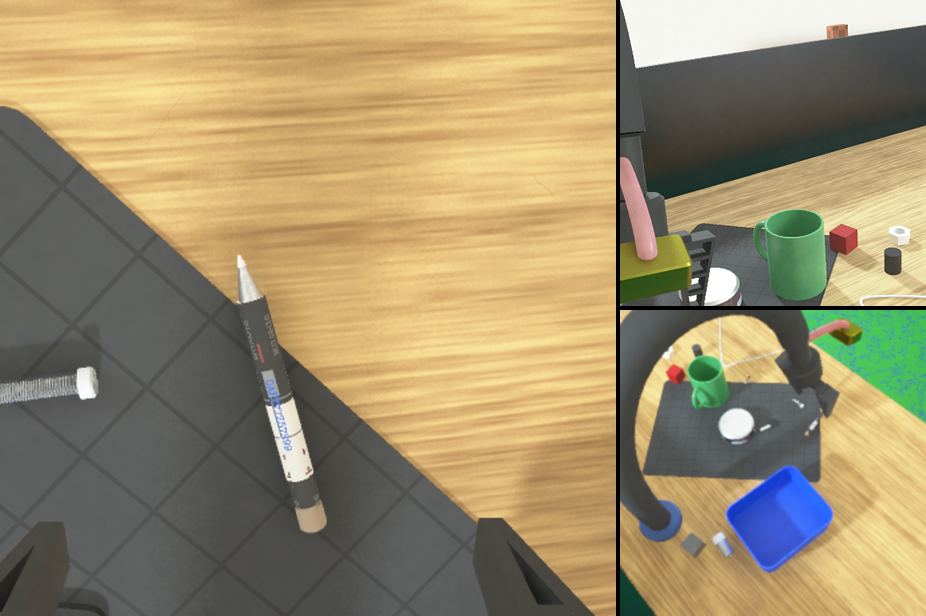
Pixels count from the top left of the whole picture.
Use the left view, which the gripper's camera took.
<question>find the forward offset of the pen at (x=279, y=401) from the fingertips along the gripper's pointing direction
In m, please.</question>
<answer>0.070 m</answer>
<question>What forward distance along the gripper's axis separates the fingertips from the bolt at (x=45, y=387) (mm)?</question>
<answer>67 mm</answer>
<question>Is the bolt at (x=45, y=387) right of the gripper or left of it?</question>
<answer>left</answer>
